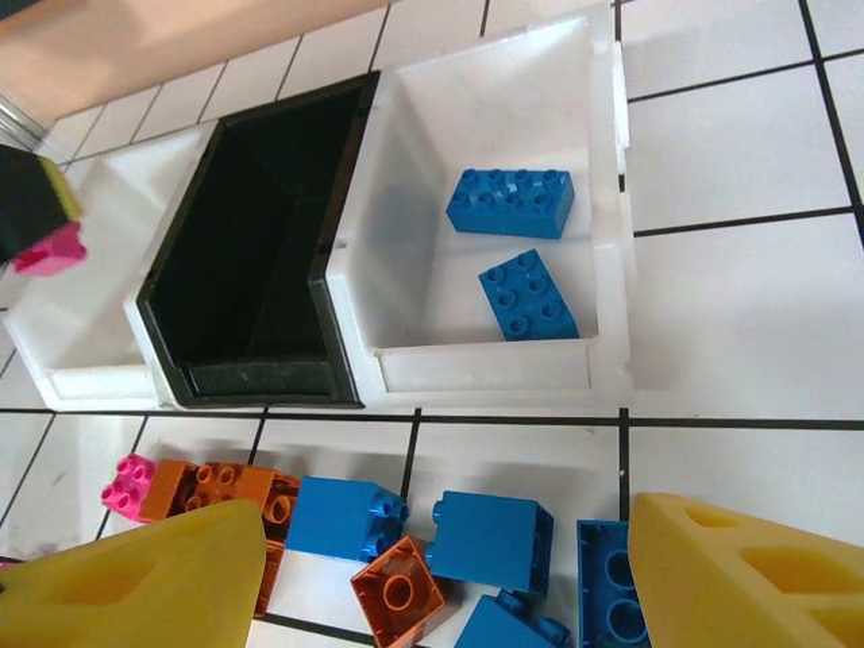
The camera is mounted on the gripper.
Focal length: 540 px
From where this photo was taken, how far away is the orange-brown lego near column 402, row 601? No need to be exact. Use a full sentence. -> Along the camera's viewing axis, the orange-brown lego near column 402, row 601 is 21 centimetres out.
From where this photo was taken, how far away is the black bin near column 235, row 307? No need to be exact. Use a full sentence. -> Along the camera's viewing axis, the black bin near column 235, row 307 is 33 centimetres out.
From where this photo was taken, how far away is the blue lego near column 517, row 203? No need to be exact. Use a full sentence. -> Along the camera's viewing axis, the blue lego near column 517, row 203 is 28 centimetres out.
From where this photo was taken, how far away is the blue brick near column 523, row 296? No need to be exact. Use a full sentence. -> Along the camera's viewing axis, the blue brick near column 523, row 296 is 25 centimetres out.
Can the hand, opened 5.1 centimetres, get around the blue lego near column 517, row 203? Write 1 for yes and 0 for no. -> 1
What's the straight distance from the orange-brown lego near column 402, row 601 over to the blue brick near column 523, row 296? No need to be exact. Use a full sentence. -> The blue brick near column 523, row 296 lies at a distance from the orange-brown lego near column 402, row 601 of about 14 centimetres.
